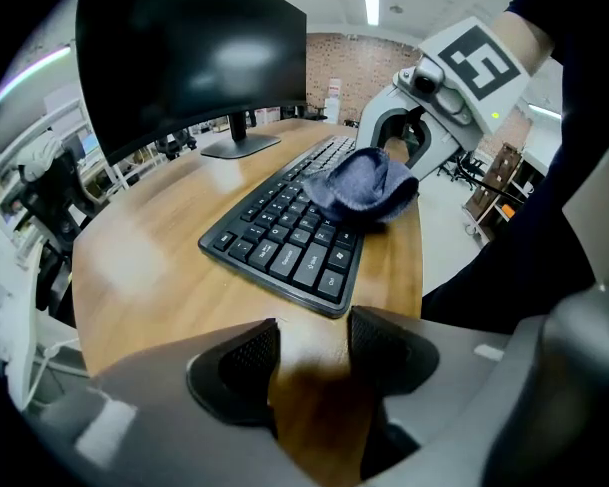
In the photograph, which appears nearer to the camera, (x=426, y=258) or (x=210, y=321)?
(x=210, y=321)

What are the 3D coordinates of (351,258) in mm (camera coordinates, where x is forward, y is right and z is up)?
(128, 41, -13)

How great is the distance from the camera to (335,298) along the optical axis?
105 millimetres

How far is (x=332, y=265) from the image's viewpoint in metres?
0.120

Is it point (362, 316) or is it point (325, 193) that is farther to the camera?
point (325, 193)

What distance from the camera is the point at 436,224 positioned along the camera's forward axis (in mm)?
1272

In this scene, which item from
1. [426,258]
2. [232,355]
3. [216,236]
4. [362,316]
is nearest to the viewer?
[232,355]

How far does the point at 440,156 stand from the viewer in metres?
0.101

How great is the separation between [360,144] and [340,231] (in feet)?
0.309

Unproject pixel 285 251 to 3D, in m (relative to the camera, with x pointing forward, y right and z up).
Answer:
(0.125, -0.016, -0.007)

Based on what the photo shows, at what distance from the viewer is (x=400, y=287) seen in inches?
4.94

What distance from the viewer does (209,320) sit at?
4.21 inches

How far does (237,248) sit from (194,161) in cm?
35.9

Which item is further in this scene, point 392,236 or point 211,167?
point 211,167

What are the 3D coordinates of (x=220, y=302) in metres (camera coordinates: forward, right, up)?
(0.117, -0.072, -0.051)

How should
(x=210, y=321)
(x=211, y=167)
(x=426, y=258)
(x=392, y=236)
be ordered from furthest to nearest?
(x=426, y=258), (x=211, y=167), (x=392, y=236), (x=210, y=321)

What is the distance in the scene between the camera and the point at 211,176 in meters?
0.251

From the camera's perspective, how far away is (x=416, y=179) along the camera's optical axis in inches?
3.79

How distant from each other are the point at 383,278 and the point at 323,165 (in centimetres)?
19.7

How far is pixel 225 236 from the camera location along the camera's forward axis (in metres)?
0.129

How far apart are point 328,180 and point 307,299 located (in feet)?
0.304

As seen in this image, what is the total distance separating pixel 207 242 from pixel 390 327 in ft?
0.493

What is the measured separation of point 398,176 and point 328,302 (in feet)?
0.355
